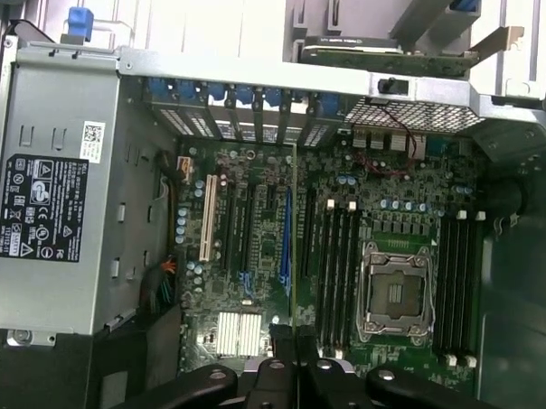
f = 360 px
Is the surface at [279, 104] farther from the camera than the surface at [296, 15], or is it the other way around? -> The surface at [296, 15]
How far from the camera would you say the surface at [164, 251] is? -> 35.4 cm
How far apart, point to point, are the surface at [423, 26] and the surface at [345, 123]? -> 13.6 cm
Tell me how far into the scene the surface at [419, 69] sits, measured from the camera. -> 33.4 cm
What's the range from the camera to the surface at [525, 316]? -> 30.6 cm
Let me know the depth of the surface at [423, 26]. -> 36.0 cm
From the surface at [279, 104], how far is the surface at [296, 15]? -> 16.8 cm
